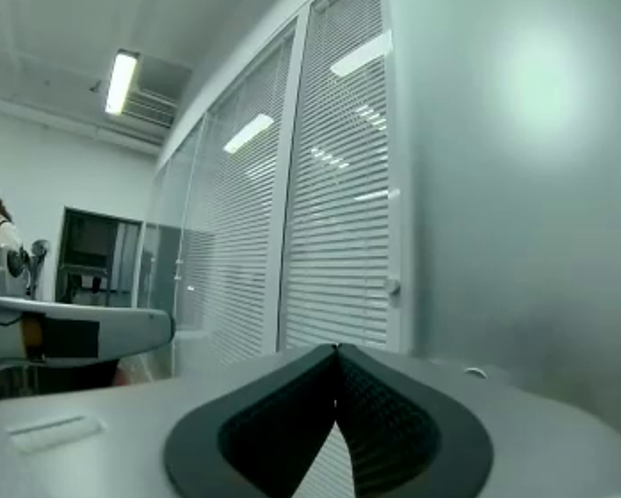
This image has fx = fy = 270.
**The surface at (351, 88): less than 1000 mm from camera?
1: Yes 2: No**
1

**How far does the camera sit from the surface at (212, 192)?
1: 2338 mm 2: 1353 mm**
2

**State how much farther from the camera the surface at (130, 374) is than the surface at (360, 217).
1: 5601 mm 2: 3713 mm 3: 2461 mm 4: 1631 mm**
4

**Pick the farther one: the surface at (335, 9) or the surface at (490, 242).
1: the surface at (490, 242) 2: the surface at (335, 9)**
2

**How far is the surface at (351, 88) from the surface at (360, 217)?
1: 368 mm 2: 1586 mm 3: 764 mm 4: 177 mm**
1

